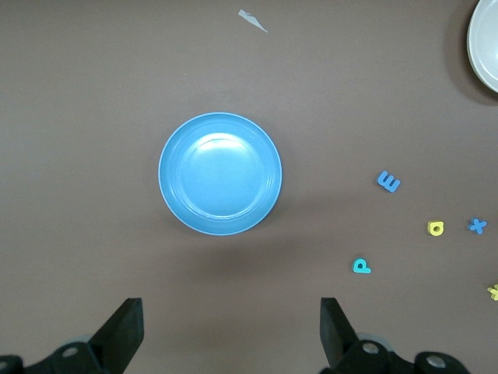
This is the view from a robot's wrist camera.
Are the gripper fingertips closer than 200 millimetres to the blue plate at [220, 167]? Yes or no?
no
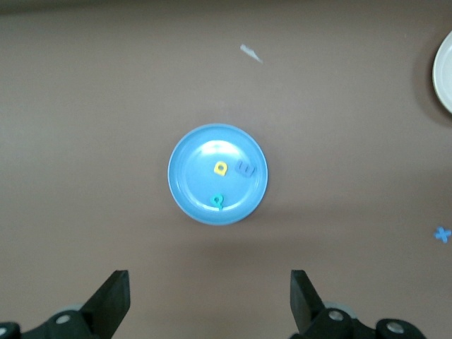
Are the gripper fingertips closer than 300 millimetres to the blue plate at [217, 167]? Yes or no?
no
